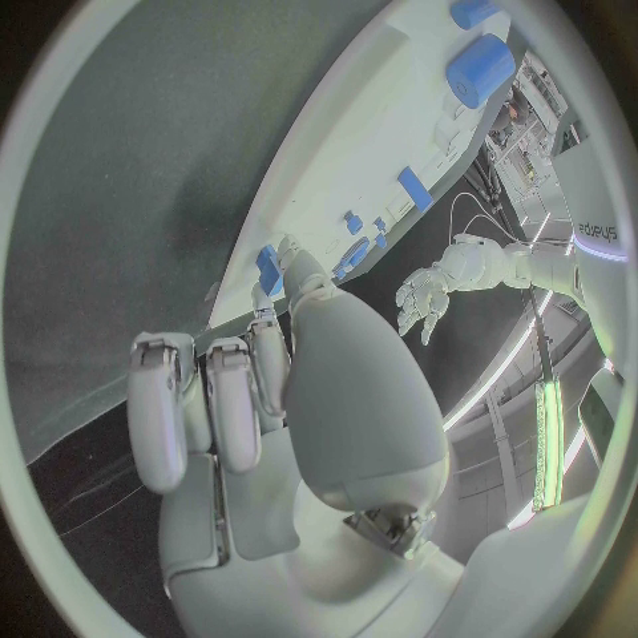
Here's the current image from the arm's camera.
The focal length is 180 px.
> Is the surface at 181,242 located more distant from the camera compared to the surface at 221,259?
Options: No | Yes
No
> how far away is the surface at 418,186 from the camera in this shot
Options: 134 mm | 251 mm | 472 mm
134 mm
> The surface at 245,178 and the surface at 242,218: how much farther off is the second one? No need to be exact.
21 mm.
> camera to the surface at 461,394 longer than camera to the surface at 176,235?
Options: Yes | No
Yes
